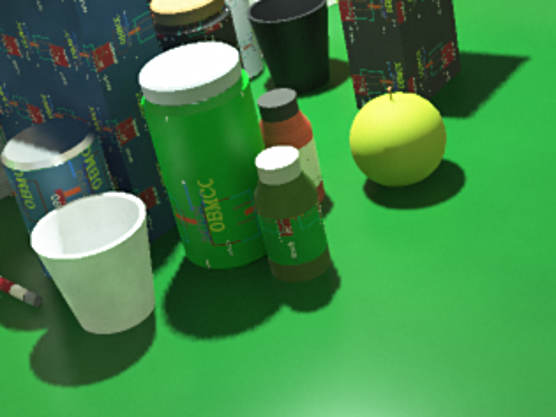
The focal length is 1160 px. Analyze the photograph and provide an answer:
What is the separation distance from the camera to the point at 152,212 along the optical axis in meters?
0.917

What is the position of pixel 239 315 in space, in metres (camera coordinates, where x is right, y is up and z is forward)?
(-0.027, -0.075, 0.816)

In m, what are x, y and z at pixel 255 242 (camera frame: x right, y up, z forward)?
(-0.017, -0.025, 0.855)

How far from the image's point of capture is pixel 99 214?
2.797 ft

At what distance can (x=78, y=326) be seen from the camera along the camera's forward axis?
844mm

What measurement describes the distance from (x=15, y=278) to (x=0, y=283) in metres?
0.020

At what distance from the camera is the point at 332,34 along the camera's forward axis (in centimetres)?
120.1

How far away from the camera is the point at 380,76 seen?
1.012m

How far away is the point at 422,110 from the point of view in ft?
2.912

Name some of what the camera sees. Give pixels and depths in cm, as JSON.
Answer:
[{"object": "jar", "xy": [207, 151], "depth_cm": 80.9}, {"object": "cup", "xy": [295, 37], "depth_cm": 106.0}]

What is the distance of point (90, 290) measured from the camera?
80.0 cm

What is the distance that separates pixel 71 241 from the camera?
85.0 centimetres
